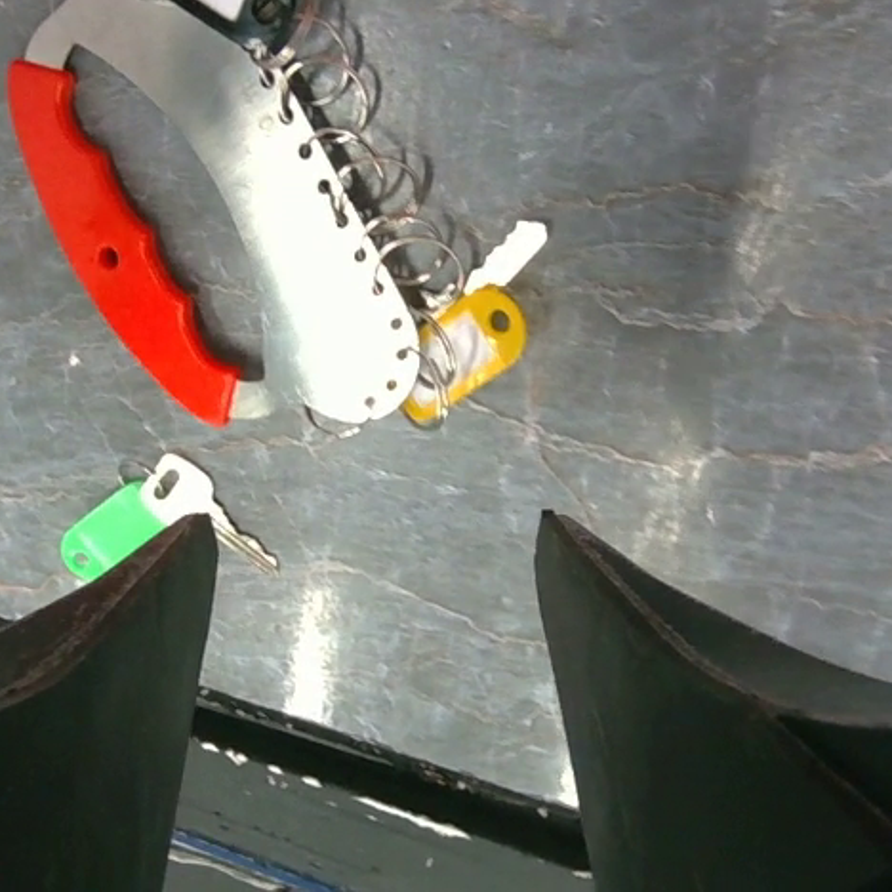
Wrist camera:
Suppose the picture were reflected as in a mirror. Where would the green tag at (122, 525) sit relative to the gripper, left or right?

right

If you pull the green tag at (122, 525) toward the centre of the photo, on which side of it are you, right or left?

right

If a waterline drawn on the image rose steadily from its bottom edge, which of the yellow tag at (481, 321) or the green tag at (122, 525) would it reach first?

the green tag

